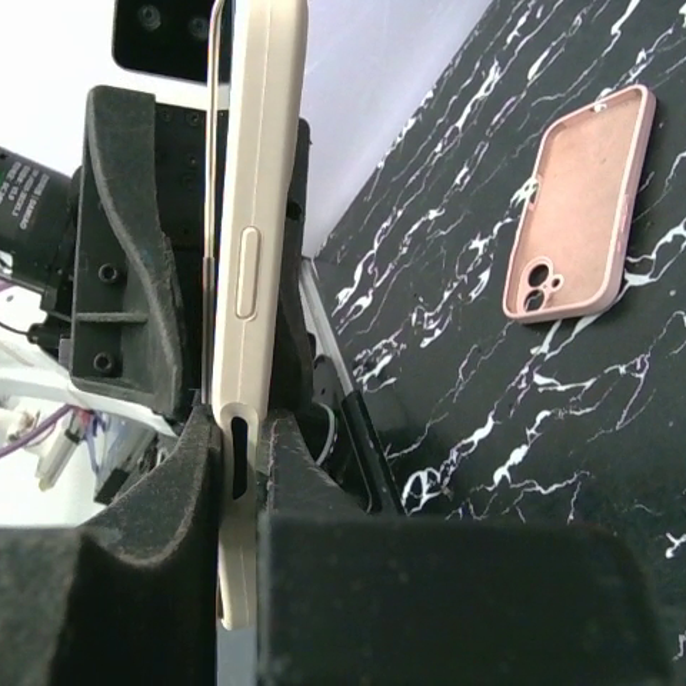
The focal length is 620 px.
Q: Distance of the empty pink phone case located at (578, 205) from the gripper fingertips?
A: About 323 mm.
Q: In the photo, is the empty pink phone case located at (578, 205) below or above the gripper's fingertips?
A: Above.
